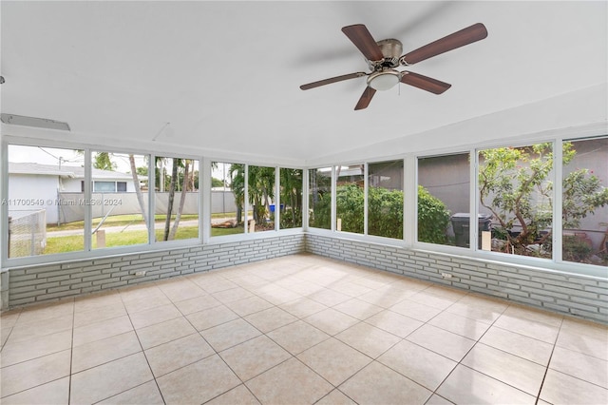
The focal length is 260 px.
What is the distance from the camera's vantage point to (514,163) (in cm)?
370

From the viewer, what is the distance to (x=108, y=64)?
7.13ft

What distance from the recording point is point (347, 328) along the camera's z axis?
9.28 feet

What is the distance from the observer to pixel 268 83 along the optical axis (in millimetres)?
2707

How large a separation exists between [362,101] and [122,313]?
3.82 metres

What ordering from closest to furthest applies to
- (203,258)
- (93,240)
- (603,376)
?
(603,376) < (93,240) < (203,258)

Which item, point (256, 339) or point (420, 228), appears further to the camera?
point (420, 228)

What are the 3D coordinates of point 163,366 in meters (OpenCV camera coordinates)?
(-1.21, 1.41, 2.20)

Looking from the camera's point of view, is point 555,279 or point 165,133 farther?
point 165,133

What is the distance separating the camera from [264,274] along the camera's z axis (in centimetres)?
475

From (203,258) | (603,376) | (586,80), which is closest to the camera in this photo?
(603,376)

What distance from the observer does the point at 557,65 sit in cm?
240

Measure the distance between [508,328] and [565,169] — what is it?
2.17 metres

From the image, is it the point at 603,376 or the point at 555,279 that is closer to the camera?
the point at 603,376

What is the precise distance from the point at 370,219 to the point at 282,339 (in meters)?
3.44

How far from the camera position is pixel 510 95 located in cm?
298

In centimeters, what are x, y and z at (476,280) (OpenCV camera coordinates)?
(256, 116, 380)

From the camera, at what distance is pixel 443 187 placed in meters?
4.39

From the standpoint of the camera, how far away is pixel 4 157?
3.36 meters

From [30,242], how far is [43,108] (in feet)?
6.40

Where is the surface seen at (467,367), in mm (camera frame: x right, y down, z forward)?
(1398, 1406, 2182)

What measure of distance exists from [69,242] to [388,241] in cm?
530

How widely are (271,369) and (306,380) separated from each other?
1.07 ft
